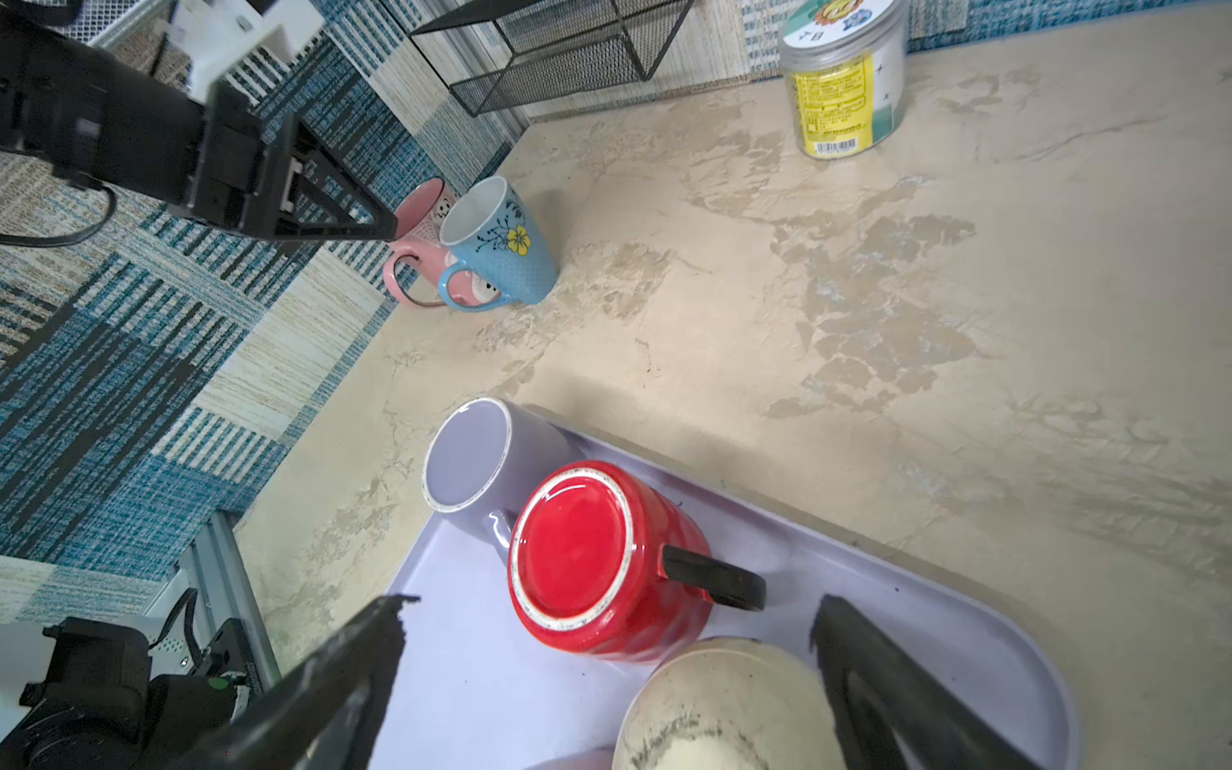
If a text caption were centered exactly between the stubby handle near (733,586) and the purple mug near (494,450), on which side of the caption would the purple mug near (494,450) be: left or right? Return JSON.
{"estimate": "left"}
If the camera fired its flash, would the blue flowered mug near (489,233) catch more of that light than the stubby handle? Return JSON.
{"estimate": "no"}
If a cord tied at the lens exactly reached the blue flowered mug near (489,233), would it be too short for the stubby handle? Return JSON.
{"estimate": "no"}
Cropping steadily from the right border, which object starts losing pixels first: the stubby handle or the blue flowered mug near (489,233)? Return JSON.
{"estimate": "the stubby handle"}
